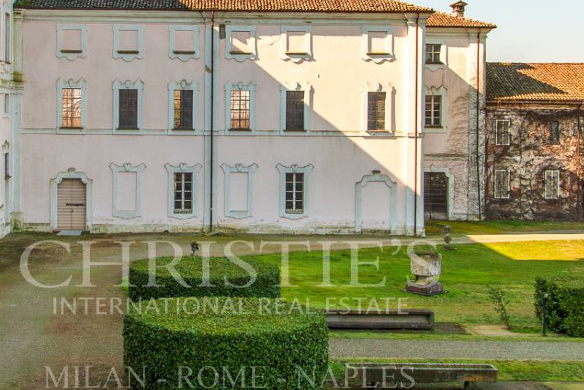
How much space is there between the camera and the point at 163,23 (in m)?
32.8

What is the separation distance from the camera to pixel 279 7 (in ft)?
108

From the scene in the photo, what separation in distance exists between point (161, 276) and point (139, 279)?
52cm

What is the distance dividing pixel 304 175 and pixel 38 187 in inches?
430

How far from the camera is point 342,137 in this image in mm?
34209

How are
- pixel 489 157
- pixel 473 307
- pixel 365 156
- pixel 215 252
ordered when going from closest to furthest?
pixel 473 307
pixel 215 252
pixel 365 156
pixel 489 157

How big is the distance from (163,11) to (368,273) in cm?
1395

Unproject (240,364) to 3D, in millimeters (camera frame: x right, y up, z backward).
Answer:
(-800, -2531, -12837)

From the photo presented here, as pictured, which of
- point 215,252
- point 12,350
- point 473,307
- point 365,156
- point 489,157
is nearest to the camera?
point 12,350

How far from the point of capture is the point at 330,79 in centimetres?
3387

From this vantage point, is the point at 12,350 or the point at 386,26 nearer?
the point at 12,350

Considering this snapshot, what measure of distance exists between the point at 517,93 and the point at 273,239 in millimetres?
16541

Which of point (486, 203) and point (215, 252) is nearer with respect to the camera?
point (215, 252)

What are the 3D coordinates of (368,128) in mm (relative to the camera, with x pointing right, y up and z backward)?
(3153, 2823, -34298)

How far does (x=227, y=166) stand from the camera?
33.8m

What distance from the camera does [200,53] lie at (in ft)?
109

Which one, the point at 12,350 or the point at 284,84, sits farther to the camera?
the point at 284,84

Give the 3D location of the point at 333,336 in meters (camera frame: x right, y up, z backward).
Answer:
(0.87, -3.01, -18.42)

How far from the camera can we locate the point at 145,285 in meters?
17.9

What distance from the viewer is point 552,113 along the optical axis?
4190cm

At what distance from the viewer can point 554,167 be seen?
42.3m

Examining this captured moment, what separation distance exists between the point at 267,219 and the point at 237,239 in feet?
6.74

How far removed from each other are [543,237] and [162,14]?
61.9 feet
